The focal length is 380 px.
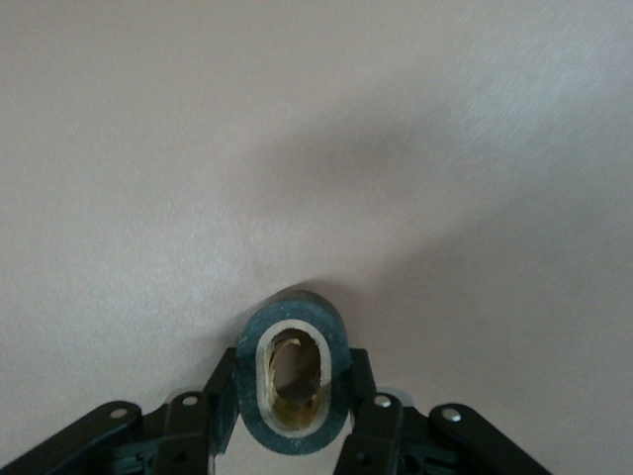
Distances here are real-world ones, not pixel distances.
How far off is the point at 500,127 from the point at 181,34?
0.445 feet

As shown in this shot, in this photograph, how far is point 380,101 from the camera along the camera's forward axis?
15.6 centimetres

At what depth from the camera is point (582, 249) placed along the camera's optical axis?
0.159 metres

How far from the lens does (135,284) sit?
163mm

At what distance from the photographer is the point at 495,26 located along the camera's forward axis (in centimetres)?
15.3

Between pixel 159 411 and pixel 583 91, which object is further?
pixel 583 91

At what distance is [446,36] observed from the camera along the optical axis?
0.503 ft

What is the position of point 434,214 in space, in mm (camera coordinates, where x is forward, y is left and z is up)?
(159, -48, 11)

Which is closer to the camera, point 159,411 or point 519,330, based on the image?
point 159,411

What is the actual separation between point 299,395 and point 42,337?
115 millimetres

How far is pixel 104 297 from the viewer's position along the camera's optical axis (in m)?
0.164

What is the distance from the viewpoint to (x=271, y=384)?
14.9cm

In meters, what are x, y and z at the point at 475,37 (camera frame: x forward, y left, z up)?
(0.153, -0.063, 0.082)

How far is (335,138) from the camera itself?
15.7 cm

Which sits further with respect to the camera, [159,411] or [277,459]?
[277,459]

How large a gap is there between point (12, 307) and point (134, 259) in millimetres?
58

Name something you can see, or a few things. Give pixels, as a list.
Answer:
- tape ring [294,376]

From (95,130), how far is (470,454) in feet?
0.576
